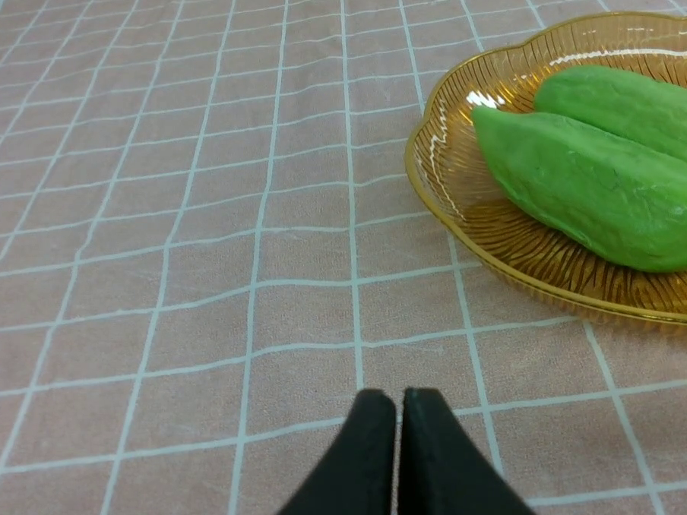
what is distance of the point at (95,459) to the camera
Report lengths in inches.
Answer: 10.5 inches
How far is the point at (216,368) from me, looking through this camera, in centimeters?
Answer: 29.1 centimeters
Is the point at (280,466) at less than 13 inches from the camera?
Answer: yes
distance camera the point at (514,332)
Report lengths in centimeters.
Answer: 27.9 centimeters
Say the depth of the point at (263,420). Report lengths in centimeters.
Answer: 26.7 centimeters
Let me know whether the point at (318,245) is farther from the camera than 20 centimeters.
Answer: yes
